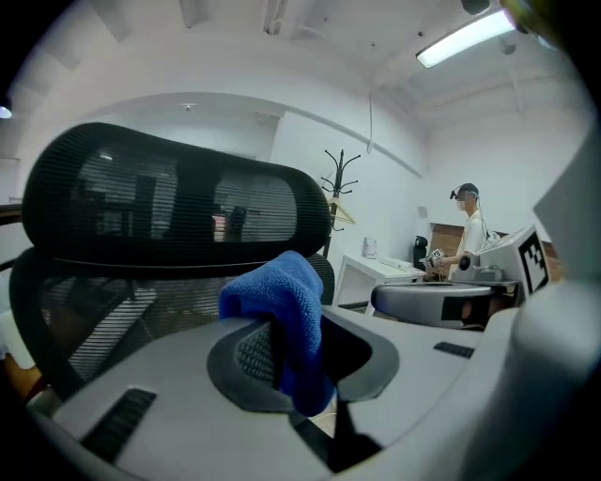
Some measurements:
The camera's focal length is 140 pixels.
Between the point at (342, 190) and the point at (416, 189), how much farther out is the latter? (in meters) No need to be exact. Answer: Roughly 0.3 m.
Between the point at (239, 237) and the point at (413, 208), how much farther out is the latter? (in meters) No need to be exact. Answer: Roughly 1.6 m.
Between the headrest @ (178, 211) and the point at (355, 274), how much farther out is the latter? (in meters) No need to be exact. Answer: Roughly 1.5 m.
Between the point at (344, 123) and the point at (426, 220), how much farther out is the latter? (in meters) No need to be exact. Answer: Roughly 0.7 m.
